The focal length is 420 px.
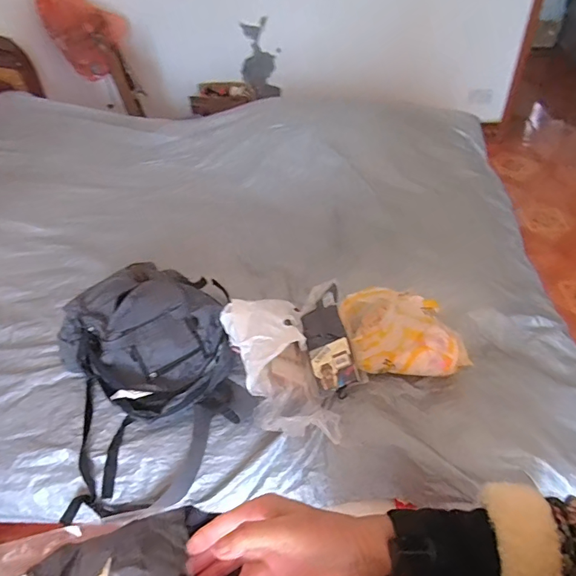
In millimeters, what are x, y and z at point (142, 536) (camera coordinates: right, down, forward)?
(-123, 210, 358)

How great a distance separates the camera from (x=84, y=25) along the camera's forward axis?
7.206 ft

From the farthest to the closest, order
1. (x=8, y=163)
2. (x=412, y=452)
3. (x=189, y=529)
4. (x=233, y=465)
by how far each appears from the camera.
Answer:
(x=8, y=163) > (x=233, y=465) > (x=412, y=452) > (x=189, y=529)

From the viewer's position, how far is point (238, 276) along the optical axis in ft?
3.747

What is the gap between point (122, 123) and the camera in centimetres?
185.3

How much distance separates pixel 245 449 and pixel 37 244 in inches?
37.39

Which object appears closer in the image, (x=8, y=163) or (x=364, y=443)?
(x=364, y=443)

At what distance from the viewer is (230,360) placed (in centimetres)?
91.8

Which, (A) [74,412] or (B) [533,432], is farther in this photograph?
(A) [74,412]

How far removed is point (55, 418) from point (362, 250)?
32.16 inches

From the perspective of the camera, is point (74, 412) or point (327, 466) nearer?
point (327, 466)

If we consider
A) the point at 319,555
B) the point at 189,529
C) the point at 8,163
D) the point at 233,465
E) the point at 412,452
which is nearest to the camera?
the point at 319,555

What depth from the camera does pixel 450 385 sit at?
0.830 m

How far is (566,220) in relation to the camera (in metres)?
2.095

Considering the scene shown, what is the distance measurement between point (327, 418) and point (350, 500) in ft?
0.515

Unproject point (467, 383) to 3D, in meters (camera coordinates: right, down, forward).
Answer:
(0.353, 0.188, 0.833)

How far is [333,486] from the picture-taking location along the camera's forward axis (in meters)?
0.792

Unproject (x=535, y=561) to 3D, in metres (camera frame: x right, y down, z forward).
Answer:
(0.180, 0.198, 0.308)

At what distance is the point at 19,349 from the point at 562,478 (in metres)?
1.166

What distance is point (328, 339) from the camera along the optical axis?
83.5 cm

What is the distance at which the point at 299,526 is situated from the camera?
12.71 inches

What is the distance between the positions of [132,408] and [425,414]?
23.03 inches

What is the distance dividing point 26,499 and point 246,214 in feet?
3.212
